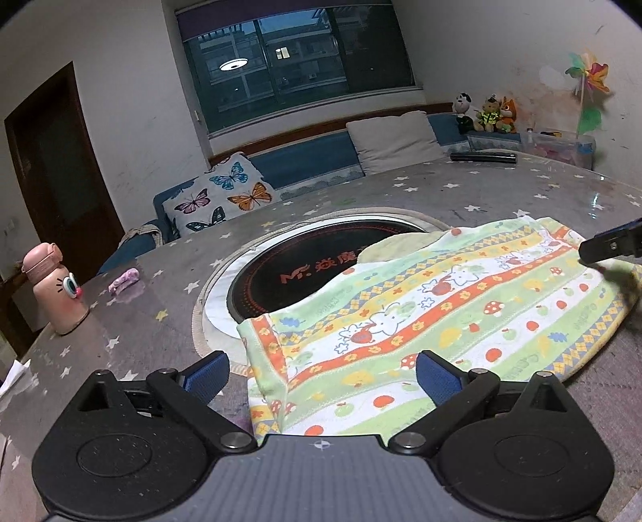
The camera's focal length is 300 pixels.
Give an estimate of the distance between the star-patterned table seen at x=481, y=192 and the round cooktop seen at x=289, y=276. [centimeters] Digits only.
31.7

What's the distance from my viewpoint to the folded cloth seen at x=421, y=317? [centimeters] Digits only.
18.3

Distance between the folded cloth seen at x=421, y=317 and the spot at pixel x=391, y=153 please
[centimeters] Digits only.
179.4

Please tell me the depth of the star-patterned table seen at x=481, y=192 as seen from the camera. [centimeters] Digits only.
39.7

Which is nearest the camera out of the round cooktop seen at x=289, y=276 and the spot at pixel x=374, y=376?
spot at pixel x=374, y=376

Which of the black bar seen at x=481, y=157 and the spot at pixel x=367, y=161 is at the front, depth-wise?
black bar seen at x=481, y=157

